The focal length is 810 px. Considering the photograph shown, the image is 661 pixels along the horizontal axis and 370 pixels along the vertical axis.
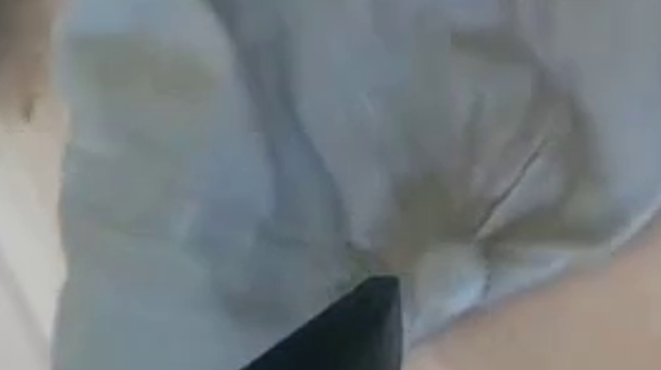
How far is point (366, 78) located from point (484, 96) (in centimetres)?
2.9

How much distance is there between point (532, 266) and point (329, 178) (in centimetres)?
5.1

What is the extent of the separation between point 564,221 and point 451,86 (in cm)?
4.0

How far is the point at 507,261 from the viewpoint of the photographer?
0.176m

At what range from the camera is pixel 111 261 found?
0.181 m

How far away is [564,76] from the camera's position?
0.561 feet

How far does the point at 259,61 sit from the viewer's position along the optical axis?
0.638ft

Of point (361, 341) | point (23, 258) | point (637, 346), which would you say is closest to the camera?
point (361, 341)

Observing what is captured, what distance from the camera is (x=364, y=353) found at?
79mm

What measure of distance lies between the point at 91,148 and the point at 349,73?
2.27 inches

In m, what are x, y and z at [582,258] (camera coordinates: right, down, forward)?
(0.055, 0.016, 0.172)

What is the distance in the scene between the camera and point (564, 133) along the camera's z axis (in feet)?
0.561

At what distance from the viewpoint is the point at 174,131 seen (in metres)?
0.185

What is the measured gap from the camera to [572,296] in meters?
0.176

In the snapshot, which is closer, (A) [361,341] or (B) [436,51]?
(A) [361,341]

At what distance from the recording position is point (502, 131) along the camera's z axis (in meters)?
0.178

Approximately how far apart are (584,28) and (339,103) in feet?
0.194

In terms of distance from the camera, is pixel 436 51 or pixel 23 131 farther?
pixel 23 131

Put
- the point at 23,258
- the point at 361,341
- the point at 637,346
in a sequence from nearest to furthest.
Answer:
the point at 361,341 < the point at 637,346 < the point at 23,258

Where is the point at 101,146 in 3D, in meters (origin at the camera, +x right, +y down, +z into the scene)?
(-0.047, -0.008, 0.185)

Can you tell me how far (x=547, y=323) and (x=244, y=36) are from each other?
0.096 metres

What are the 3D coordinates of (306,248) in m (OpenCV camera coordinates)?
(-0.004, 0.014, 0.189)
